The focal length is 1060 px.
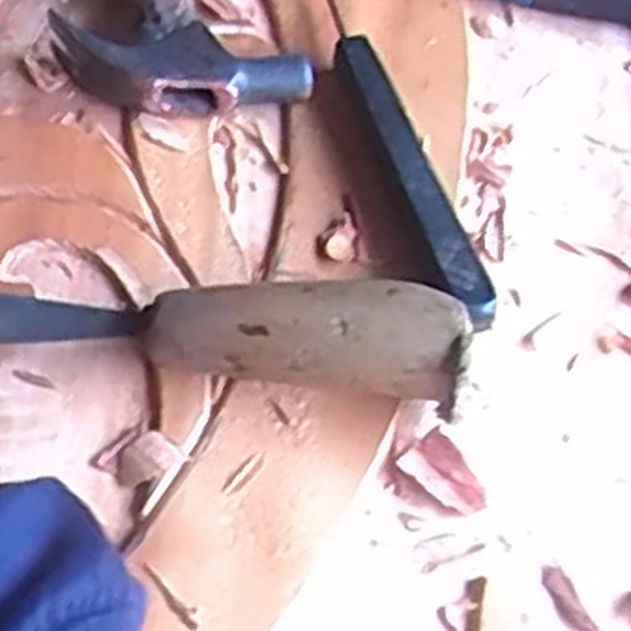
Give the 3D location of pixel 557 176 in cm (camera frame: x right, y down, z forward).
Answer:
(10.3, -5.9, 45.1)

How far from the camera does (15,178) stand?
0.422m

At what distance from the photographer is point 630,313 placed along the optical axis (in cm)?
41.1

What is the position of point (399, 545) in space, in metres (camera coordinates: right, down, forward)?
(0.027, 0.074, 0.352)

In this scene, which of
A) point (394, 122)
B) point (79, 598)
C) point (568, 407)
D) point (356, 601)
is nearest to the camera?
point (79, 598)

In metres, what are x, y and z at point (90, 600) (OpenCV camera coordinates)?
(-0.055, 0.069, 0.268)

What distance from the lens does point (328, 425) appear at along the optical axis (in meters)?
0.372

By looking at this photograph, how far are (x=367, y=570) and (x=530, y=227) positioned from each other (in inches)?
6.50

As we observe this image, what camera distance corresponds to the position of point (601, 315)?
1.343 feet

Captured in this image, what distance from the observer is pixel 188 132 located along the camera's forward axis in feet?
1.448

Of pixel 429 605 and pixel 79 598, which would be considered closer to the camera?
pixel 79 598

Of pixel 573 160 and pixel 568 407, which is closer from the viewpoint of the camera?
pixel 568 407

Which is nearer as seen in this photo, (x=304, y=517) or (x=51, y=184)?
(x=304, y=517)

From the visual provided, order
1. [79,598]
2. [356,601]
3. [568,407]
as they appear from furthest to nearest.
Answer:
[568,407] → [356,601] → [79,598]

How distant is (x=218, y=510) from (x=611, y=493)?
0.134 m

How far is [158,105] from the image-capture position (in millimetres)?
439

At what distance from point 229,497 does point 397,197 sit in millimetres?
137

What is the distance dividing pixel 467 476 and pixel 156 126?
0.633ft

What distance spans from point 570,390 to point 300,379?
104 mm

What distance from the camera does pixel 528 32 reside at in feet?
1.664

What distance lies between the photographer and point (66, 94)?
455mm

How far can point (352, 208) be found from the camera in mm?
422

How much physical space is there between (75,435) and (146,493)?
0.034m
